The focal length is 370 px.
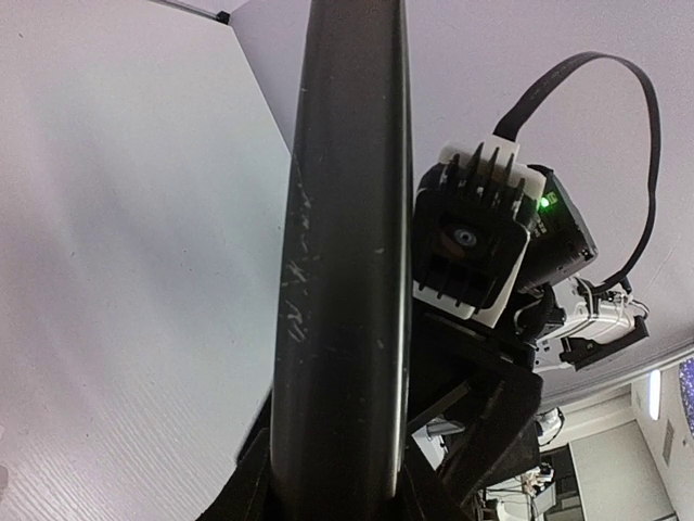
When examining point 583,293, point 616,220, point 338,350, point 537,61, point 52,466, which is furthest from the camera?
point 616,220

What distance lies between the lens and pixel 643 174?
51.2 centimetres

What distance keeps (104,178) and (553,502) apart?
3.00 metres

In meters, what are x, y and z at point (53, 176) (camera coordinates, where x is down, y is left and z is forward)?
(-0.065, 0.238, 0.241)

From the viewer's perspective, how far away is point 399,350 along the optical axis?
6.7cm

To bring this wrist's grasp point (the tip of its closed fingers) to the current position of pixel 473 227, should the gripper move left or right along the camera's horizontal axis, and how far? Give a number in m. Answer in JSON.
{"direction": "right", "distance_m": 0.041}

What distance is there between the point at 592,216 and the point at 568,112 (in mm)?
195

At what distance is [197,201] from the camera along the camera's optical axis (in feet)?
1.33

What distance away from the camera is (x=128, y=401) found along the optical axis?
24.7cm

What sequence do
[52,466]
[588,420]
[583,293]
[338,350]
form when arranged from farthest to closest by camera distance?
[588,420], [583,293], [52,466], [338,350]

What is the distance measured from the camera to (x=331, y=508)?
0.197ft

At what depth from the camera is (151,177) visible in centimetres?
34.7

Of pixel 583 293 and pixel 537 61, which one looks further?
pixel 537 61

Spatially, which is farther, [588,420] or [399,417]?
[588,420]

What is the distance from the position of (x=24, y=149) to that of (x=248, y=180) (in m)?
0.33

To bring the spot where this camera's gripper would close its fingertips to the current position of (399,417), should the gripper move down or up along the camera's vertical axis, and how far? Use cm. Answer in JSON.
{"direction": "up", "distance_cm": 2.1}

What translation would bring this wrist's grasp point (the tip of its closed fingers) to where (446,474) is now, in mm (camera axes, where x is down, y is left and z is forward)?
(25, -37, 16)

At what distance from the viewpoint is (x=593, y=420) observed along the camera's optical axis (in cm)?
421.9

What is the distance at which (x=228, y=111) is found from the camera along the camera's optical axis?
524 millimetres

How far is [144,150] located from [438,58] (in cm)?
50.1

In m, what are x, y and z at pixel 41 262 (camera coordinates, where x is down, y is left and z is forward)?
(0.006, 0.223, 0.216)

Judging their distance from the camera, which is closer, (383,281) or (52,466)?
(383,281)

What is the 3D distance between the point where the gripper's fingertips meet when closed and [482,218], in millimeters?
76

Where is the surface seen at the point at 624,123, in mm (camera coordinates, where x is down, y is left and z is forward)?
(-235, -516, 499)

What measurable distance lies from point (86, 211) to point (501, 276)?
31.3 centimetres

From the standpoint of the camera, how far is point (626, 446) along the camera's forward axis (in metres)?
3.52

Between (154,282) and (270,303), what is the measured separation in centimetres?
18.1
